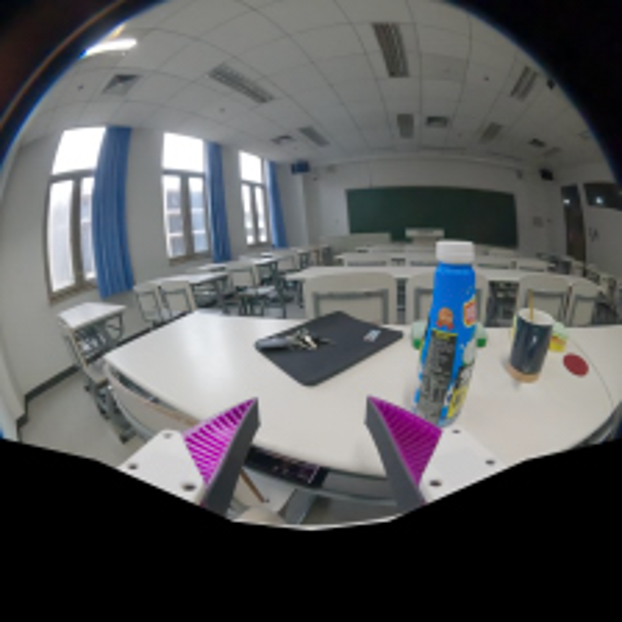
greater camera distance (the green blackboard, the spot at pixel 148,154): the green blackboard
camera depth of the spot at pixel 445,395: 22 centimeters
white table position in the image: 223,362
estimated depth of the spot at pixel 284,434: 27 centimeters
